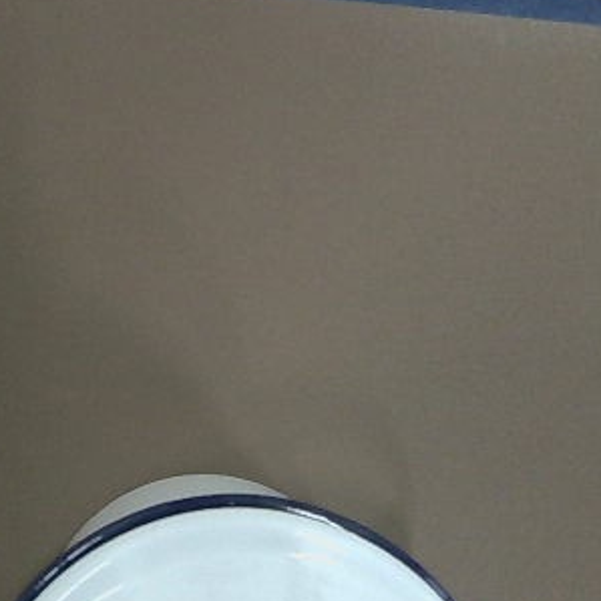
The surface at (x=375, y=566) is 105 millimeters above the table.
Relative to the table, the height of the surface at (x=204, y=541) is 106 millimeters.
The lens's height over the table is 287 millimeters.
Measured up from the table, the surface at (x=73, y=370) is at 0 millimeters.
